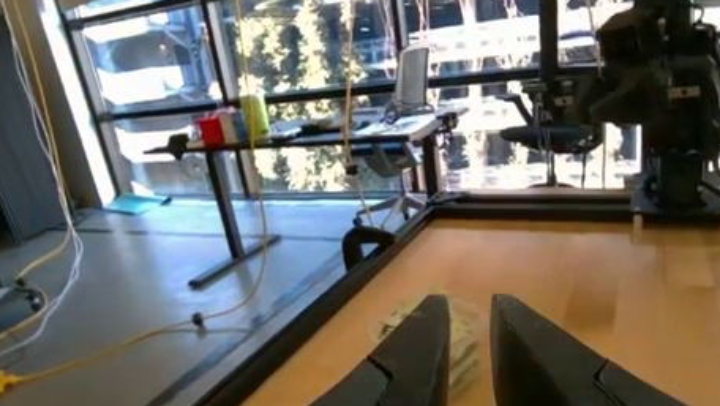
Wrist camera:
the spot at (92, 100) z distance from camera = 4.6 meters
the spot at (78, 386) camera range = 2.1 meters
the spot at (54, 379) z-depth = 2.2 meters
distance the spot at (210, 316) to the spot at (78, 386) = 0.6 meters
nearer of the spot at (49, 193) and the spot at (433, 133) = the spot at (433, 133)
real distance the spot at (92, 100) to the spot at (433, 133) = 3.4 meters
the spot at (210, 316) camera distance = 2.5 meters
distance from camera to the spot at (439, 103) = 3.4 meters
